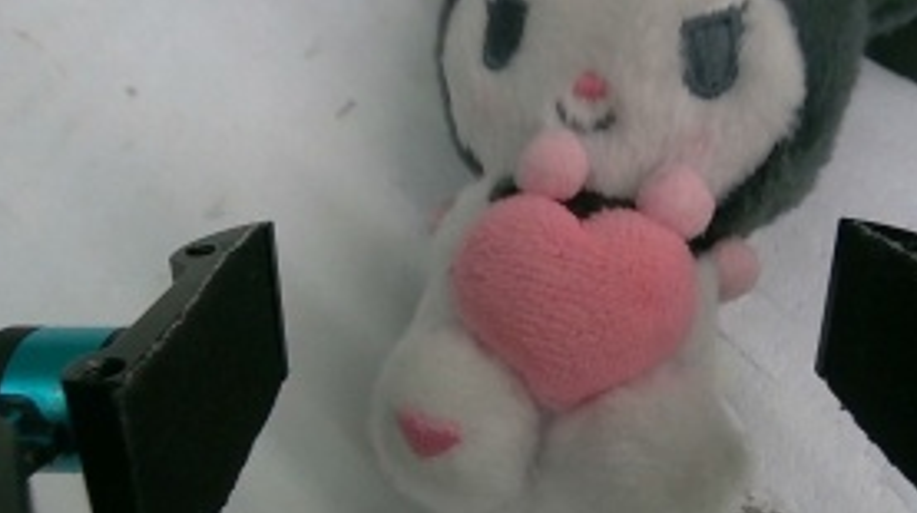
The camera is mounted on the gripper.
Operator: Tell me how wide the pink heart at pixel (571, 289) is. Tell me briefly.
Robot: About 2.7 cm across.
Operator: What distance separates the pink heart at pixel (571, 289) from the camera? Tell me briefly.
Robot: Roughly 8.3 cm from the viewpoint.
